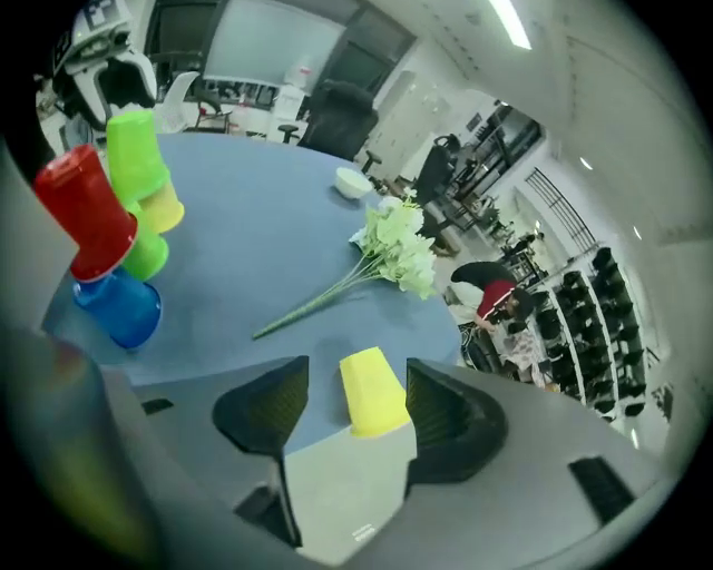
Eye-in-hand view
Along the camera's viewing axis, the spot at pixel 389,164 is 2.591 m out.
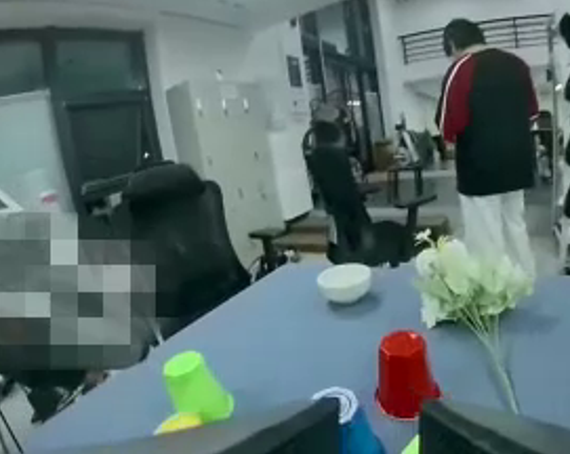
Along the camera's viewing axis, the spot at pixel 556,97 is 1.736 m out.
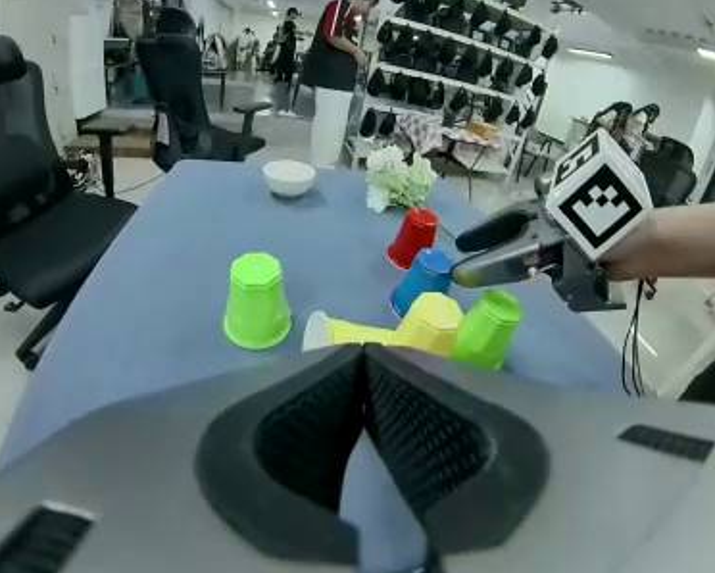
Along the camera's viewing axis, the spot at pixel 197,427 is 0.069 m out.
